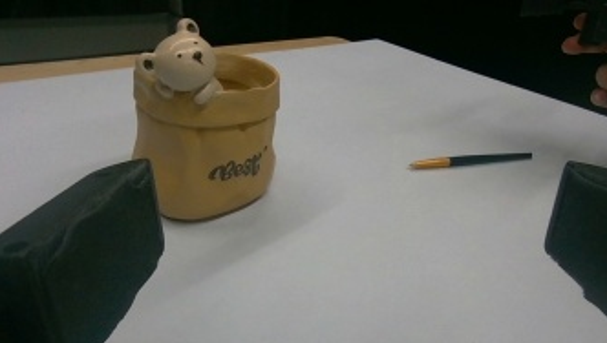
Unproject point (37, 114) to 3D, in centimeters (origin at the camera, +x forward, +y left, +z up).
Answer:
(31.6, 20.5, 4.4)

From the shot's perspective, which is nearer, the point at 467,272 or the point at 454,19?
the point at 467,272

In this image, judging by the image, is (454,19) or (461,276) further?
(454,19)

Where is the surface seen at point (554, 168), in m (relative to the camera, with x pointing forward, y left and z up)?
(0.361, -0.238, 0.003)

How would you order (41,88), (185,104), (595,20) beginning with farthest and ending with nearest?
1. (41,88)
2. (595,20)
3. (185,104)

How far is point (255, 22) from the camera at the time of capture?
8.340 feet

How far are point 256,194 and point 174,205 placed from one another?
5.0 centimetres

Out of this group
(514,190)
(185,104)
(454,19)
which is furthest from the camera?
(454,19)

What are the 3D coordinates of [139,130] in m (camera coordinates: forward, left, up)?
(0.222, 0.089, 0.022)

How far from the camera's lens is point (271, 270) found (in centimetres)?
20.5

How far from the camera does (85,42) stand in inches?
62.50

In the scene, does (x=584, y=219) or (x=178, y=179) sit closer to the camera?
(x=584, y=219)

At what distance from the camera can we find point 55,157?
0.879 feet

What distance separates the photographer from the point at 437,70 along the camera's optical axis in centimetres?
60.9

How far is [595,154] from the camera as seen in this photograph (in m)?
0.408

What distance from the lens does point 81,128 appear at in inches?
12.02

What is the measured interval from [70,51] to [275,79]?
5.431ft

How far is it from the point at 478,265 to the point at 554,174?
185 mm

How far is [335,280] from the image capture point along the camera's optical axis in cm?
20.5

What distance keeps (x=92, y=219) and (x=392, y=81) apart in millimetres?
502

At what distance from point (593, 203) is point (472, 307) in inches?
5.80

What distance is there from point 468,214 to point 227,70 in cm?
19.2

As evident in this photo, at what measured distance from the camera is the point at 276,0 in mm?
2564
